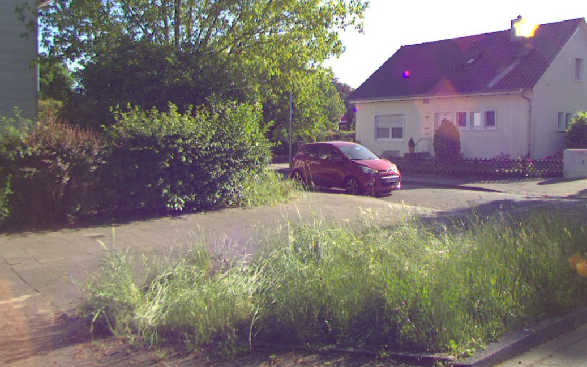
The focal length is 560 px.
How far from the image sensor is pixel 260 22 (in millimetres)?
15289

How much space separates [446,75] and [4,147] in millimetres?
23609

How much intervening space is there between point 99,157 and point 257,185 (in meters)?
4.09

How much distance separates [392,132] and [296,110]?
245 inches

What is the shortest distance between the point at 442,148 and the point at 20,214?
1808 centimetres

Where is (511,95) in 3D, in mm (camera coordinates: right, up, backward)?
(9669, 3747, -24657)

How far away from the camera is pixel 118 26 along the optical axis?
13.8 metres

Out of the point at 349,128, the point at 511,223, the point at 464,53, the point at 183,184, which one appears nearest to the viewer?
the point at 511,223

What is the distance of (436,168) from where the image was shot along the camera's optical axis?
22.2m

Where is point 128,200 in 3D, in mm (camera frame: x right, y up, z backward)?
(-2733, -268, -9378)

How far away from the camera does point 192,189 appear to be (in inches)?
399

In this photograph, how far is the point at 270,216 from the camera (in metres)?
10.1

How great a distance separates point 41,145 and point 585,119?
23.0 metres

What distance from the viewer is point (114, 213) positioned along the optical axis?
969 centimetres

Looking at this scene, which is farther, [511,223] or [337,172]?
[337,172]

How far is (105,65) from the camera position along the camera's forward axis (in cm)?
1240

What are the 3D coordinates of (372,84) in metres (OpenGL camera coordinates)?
(4.50, 5.43, -31.77)

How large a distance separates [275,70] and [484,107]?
538 inches

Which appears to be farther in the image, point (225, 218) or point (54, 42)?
point (54, 42)

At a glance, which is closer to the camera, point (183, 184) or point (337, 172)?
point (183, 184)

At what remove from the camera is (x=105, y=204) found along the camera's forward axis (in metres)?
9.45

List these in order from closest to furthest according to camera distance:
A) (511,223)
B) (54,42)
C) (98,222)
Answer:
(511,223), (98,222), (54,42)

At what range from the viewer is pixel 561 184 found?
18.9 meters
